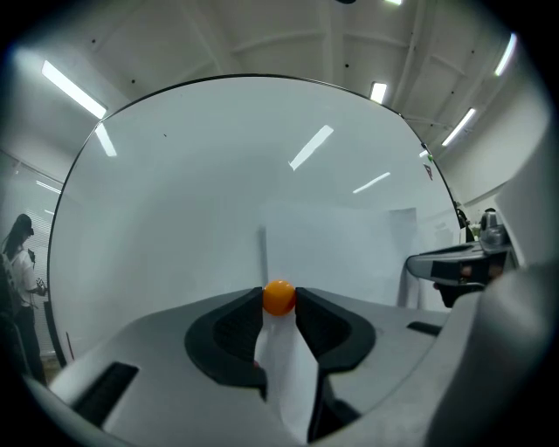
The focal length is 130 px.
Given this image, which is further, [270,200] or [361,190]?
[361,190]

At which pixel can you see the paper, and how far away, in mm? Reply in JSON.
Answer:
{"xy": [341, 245], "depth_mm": 142}

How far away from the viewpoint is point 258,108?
0.632 ft

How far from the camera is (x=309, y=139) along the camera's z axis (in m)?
0.18

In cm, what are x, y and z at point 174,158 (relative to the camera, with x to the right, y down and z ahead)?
(-14.6, -9.0, 14.3)

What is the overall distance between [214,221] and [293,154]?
0.13m

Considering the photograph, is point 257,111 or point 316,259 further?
point 257,111

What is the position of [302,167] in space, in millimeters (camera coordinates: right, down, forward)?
(29, -73, 162)

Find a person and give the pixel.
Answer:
[22,263]

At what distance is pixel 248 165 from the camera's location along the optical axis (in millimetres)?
152

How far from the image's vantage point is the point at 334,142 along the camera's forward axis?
0.19m

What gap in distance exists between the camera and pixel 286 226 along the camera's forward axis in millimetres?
140

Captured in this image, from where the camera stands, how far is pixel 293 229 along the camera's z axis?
0.459ft

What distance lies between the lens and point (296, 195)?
0.15 metres

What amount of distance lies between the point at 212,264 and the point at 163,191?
0.365 feet

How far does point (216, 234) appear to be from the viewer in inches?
4.90

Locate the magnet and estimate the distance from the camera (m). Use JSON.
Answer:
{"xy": [278, 298], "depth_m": 0.102}

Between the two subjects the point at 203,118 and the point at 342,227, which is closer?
the point at 342,227

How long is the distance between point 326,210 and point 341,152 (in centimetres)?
11.1

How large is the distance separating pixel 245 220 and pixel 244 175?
5.6 centimetres
